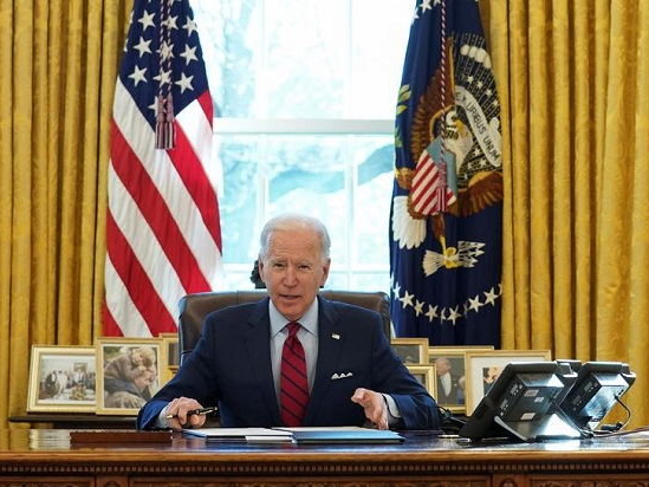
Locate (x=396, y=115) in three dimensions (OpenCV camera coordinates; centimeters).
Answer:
(33, -59, 568)

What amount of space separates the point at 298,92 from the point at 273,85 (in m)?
0.13

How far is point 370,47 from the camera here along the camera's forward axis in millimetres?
6006

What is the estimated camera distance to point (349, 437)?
3.18m

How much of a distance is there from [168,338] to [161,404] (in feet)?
5.16

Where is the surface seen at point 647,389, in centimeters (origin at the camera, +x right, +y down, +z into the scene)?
(145, 66, 556)

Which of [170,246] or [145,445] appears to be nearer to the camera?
[145,445]

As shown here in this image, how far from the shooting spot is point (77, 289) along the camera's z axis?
5569 mm

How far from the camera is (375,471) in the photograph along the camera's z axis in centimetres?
296

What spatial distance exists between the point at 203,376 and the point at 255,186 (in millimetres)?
2103

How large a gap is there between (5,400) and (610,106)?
118 inches

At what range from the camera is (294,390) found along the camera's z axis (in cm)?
391

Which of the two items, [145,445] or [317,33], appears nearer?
[145,445]

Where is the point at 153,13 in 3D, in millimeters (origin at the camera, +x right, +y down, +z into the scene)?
(-779, -1045, 5591)

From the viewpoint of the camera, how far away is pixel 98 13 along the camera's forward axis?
18.3 ft

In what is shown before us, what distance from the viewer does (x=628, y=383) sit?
3.65 m

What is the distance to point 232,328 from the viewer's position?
399 centimetres

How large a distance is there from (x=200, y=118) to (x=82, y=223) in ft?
2.36

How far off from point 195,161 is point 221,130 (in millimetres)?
344

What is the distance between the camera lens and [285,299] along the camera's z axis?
157 inches
